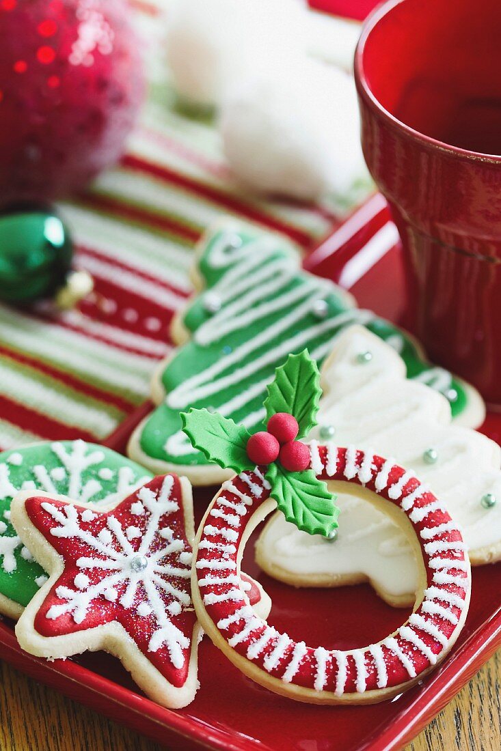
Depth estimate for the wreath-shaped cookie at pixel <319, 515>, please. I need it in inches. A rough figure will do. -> ~14 inches
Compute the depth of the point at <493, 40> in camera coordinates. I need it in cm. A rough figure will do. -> ~41 centimeters
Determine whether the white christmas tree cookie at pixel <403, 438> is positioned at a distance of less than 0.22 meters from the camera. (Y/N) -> N
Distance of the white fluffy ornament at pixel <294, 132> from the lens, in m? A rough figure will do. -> ~0.48 meters
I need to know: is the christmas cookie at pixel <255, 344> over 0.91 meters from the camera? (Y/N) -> N
